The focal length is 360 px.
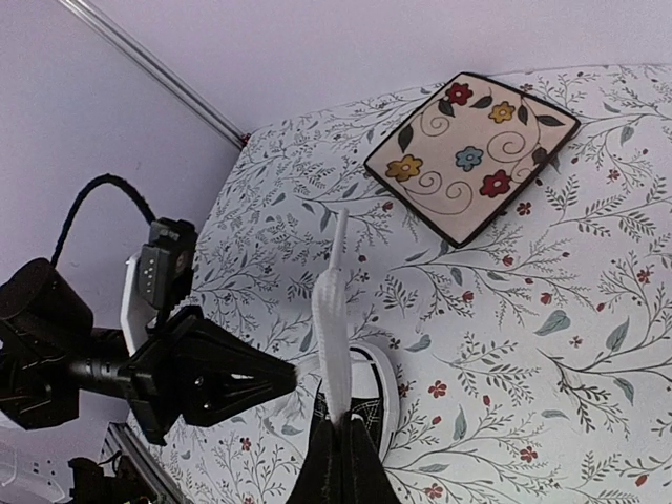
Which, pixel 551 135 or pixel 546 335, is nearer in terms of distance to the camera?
pixel 546 335

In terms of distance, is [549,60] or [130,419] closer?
[549,60]

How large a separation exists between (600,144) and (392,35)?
12.60 inches

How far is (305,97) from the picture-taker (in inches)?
25.43

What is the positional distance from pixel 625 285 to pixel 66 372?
1.562 ft

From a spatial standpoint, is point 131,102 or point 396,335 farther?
point 131,102

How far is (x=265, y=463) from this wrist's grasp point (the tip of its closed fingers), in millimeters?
352

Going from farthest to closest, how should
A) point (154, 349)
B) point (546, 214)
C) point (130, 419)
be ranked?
1. point (130, 419)
2. point (546, 214)
3. point (154, 349)

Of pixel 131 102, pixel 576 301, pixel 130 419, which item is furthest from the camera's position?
pixel 131 102

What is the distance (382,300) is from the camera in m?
0.39

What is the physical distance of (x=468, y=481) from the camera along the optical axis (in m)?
0.25

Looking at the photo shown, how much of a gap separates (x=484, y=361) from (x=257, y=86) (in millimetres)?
632

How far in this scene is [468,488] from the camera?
0.800 feet

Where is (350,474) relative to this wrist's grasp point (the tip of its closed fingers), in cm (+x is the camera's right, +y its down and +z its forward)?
(0.1, -0.3, -2.5)

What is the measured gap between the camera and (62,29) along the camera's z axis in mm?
478

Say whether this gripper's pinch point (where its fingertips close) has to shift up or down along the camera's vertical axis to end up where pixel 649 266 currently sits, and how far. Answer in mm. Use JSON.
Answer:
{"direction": "up", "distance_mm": 38}

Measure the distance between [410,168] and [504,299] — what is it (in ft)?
0.69

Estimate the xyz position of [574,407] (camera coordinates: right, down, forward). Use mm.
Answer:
(192, 128, 227)

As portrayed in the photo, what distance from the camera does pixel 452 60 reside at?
455 mm

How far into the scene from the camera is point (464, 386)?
11.54 inches

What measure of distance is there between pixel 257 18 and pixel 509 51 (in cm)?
39.0

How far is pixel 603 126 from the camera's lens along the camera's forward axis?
312 mm

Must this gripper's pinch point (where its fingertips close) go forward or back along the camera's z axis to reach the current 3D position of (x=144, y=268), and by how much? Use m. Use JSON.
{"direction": "forward", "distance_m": 0.101}

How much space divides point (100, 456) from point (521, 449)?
83.0 cm

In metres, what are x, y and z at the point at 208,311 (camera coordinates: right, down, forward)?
(-0.217, 0.103, 0.571)

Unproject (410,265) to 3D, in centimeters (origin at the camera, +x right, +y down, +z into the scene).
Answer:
(7.9, 1.7, 38.8)

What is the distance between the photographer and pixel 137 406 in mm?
186
